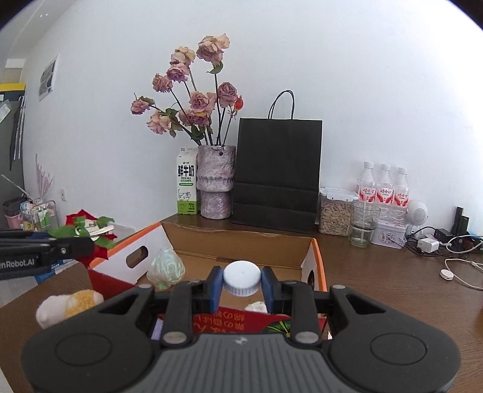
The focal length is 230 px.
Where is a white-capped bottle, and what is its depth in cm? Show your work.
Location: (241, 277)
Endpoints: (241, 260), (241, 297)
Span in the image = 297 - 260 = 37 px
True span ≈ 2.2 cm
Depth = focal length * true span / span in the image = 230 * 2.2 / 37 = 13.7 cm
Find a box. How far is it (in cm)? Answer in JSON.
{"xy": [241, 245], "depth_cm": 45.4}
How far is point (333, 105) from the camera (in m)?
0.622
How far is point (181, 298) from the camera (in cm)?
7.9
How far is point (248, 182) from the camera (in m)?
0.673
